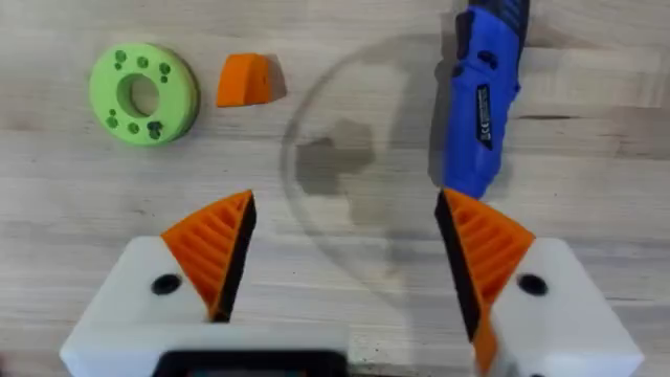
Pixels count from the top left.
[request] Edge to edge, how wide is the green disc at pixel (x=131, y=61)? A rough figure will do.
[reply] It measures about 9 cm.
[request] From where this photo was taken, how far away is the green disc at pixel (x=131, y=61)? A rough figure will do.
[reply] The green disc at pixel (x=131, y=61) sits about 32 cm away.
